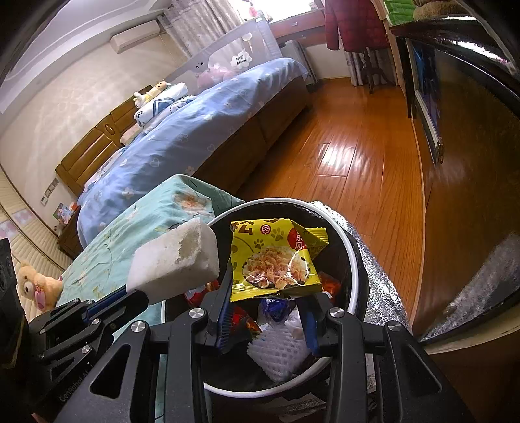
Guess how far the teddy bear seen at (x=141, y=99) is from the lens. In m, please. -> 1.288 m
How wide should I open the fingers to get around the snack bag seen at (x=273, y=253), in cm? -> 3.8 cm
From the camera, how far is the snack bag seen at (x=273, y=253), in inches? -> 3.7 in
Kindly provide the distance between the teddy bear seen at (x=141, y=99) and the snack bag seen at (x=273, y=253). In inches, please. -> 78.2 in
